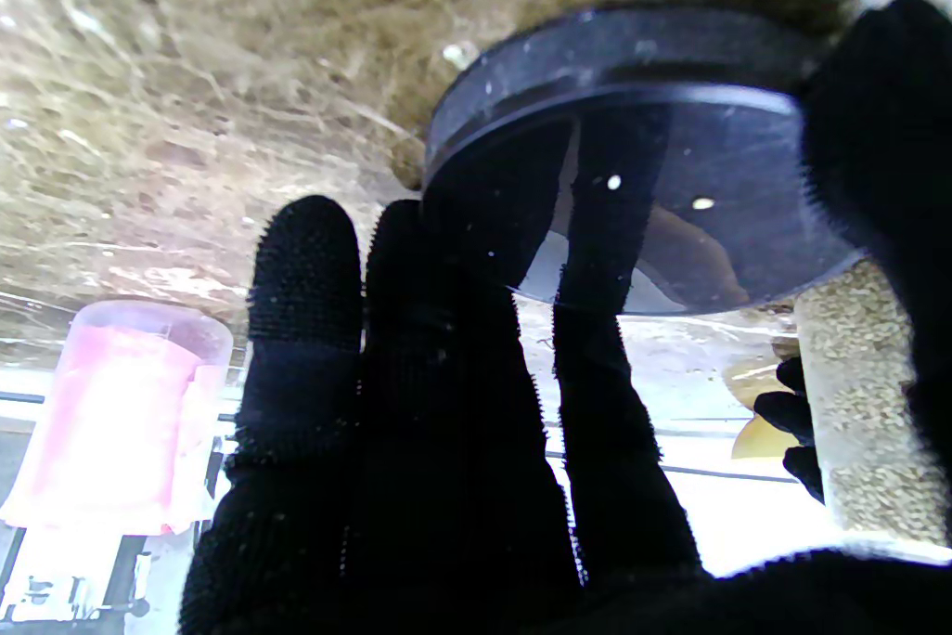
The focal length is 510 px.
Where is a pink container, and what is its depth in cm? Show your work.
Location: (115, 461)
Endpoints: (100, 530), (130, 301)
Apparent span = √((130 − 100)² + (530 − 301)²) = 231 px
Physical span ≈ 8.2 cm
Distance = focal length × physical span ÷ apparent span = 510 × 8.2 ÷ 231 = 18.1 cm
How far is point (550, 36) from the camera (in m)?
0.072
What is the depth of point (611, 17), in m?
0.070
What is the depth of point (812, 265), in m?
0.105
